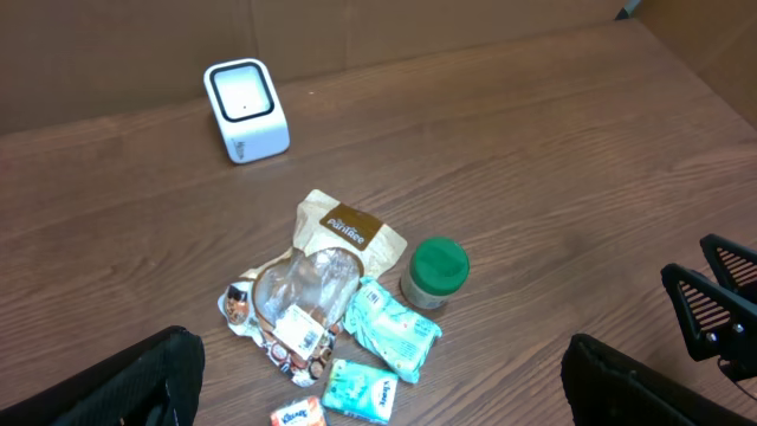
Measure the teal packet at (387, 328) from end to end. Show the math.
True span ≈ 10.8 cm
Edges: (350, 302), (426, 356)
Span in the image = √((426 − 350)² + (356 − 302)²) = 93 px
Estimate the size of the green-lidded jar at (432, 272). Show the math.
True span ≈ 9.3 cm
Edges: (407, 298), (459, 246)
Span in the image = √((459 − 407)² + (298 − 246)²) = 74 px
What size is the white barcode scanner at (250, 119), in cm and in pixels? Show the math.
True span ≈ 14.1 cm
Edges: (231, 60), (263, 157)
Span in the image = √((263 − 231)² + (157 − 60)²) = 102 px
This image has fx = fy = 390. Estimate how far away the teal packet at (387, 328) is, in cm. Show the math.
Distance from the camera = focal length × true span / span in the image = 390 × 10.8 / 93 = 45.3 cm
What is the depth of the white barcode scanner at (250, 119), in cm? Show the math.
Distance from the camera = focal length × true span / span in the image = 390 × 14.1 / 102 = 53.9 cm
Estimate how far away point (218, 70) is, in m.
0.53
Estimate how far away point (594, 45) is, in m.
0.83
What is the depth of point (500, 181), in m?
0.62
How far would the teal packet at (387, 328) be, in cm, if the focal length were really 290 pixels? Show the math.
Distance from the camera = focal length × true span / span in the image = 290 × 10.8 / 93 = 33.7 cm
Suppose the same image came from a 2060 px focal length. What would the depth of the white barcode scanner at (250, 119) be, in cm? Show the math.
Distance from the camera = focal length × true span / span in the image = 2060 × 14.1 / 102 = 284.8 cm
